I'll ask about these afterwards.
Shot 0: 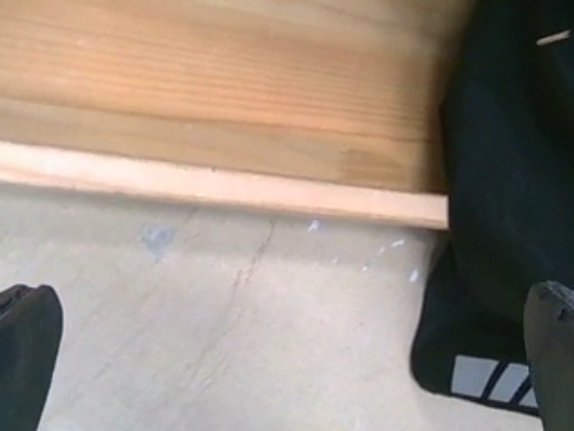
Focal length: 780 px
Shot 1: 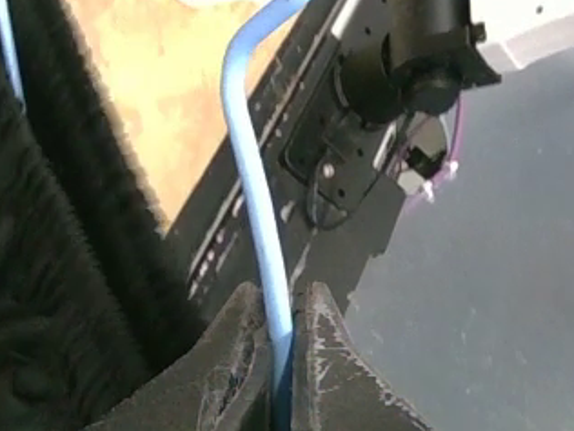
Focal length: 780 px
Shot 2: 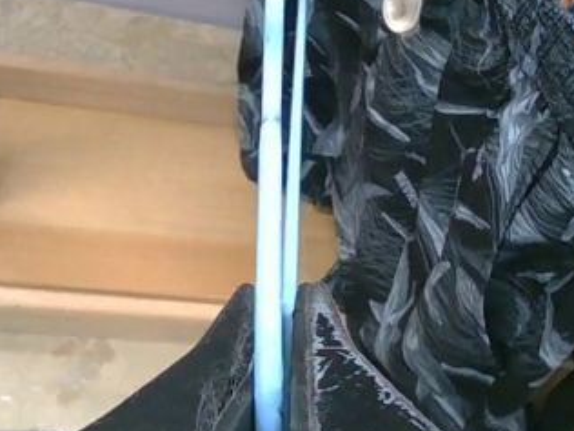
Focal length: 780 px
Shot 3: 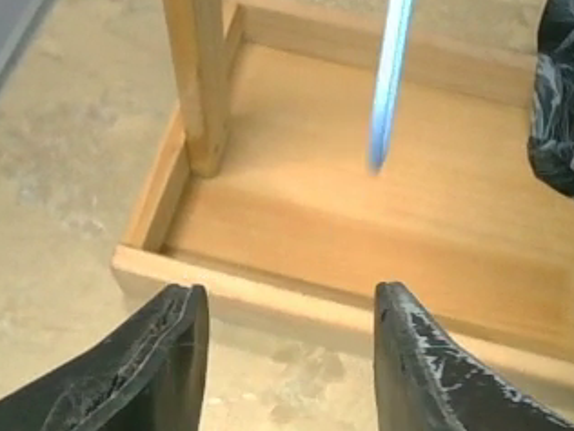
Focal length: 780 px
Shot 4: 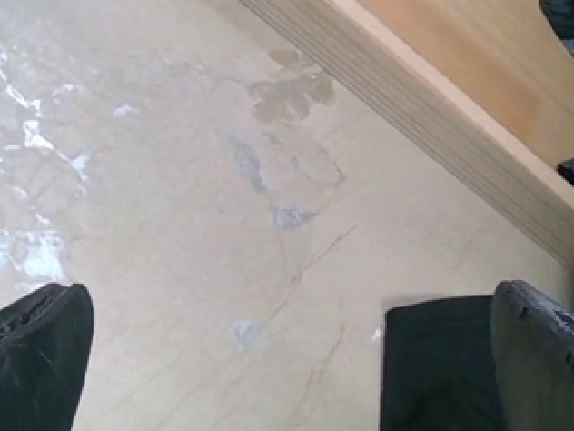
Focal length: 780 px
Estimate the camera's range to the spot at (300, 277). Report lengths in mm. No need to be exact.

444 mm

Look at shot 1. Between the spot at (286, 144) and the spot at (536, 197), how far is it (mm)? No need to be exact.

284 mm

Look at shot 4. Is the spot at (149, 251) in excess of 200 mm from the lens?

yes

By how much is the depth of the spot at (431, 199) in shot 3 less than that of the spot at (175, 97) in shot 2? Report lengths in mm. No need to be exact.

168 mm

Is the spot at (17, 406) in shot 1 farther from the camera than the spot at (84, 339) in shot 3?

no

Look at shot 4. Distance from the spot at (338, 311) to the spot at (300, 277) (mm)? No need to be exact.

31 mm

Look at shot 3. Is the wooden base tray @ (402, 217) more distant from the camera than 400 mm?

yes

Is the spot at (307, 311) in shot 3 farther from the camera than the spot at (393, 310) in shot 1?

no

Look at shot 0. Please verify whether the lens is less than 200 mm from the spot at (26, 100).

no

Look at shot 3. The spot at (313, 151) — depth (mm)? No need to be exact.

584 mm

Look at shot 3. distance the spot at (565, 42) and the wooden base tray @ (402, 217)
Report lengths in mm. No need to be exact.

182 mm

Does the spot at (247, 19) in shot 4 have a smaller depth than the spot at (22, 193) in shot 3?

yes

